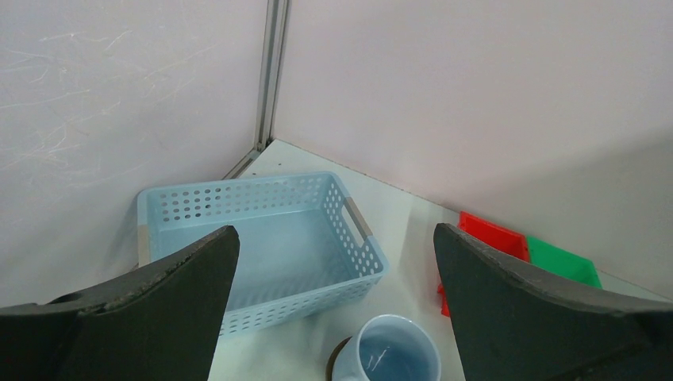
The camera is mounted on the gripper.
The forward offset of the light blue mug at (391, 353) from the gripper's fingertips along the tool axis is 33 mm.
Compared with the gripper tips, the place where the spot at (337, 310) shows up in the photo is lower.
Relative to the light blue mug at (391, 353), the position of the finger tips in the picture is higher.
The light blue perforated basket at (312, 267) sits 404 mm from the gripper's fingertips.
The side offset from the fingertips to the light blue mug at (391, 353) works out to 65 mm right.
